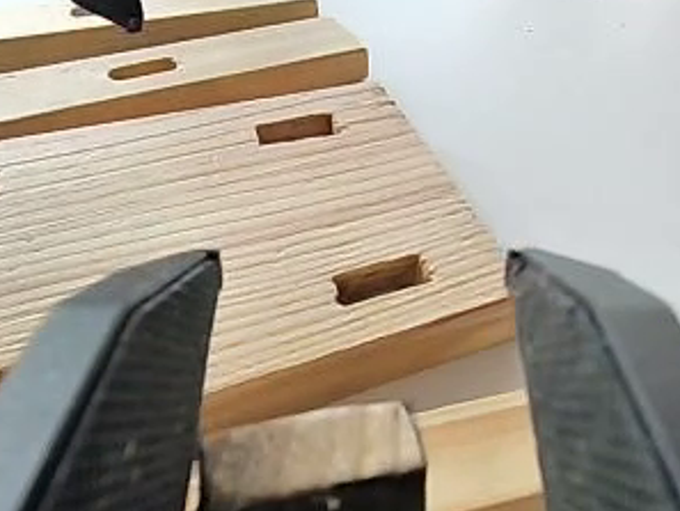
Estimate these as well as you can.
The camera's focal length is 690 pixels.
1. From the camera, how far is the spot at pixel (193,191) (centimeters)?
26 centimeters from the camera.
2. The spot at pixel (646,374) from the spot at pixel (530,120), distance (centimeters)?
My estimate is 29 centimeters.
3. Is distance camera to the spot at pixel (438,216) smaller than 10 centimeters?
No.
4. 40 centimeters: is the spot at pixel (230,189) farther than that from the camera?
No.
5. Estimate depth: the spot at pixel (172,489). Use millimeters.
Estimated at 85 millimeters.
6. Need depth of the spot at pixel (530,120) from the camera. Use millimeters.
Somewhere near 337 millimeters.
